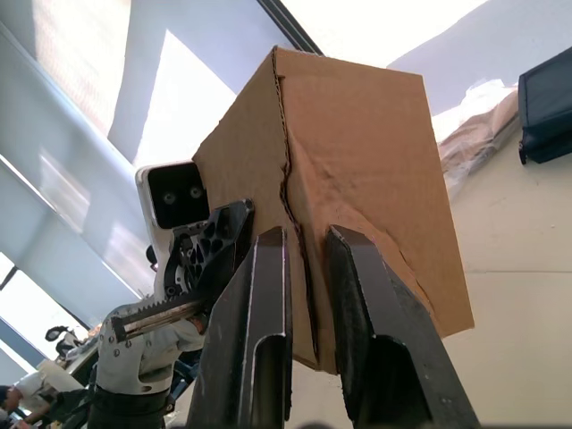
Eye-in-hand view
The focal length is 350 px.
Which lies at a shorter distance from the camera: the spot at (257,92) or the spot at (441,197)?
a. the spot at (257,92)
b. the spot at (441,197)
a

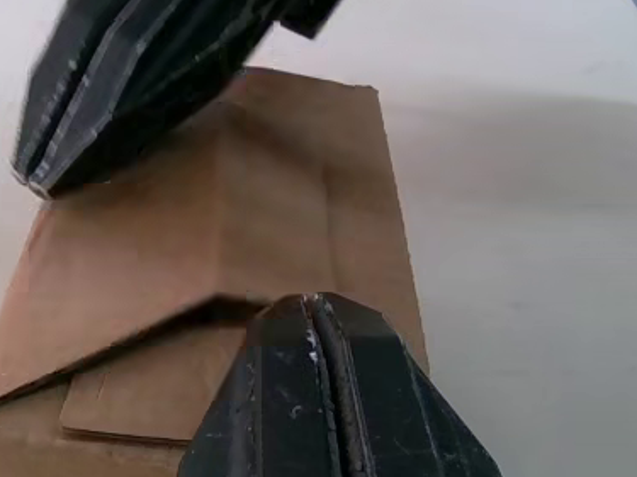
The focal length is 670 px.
Which lies at a shorter distance from the camera: the spot at (92,94) or the spot at (209,445)?
a. the spot at (92,94)
b. the spot at (209,445)
b

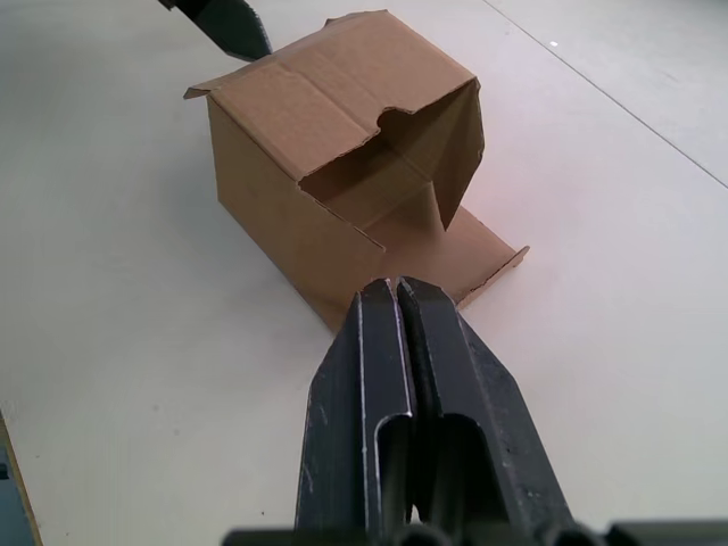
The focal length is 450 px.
Which lies at a shorter distance from the camera: the spot at (458,81) or the spot at (676,165)?
a. the spot at (458,81)
b. the spot at (676,165)
a

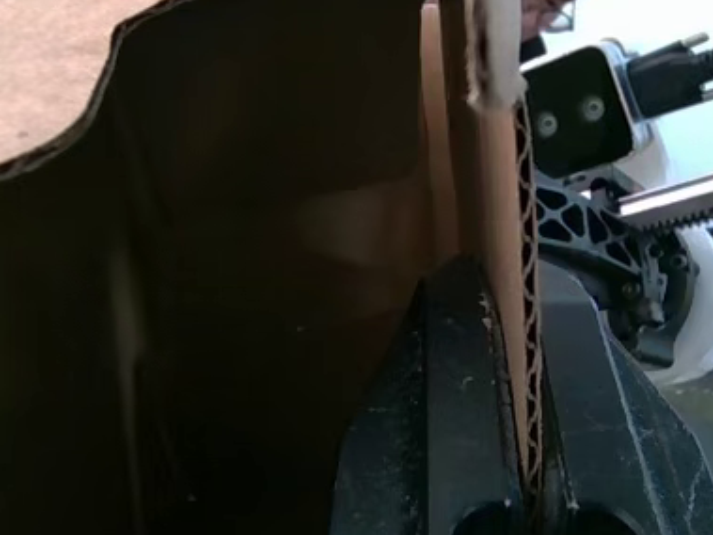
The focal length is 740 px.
Which lies at a shorter distance from the camera: the spot at (597,51) or the spot at (427,390)?
a. the spot at (427,390)
b. the spot at (597,51)
a

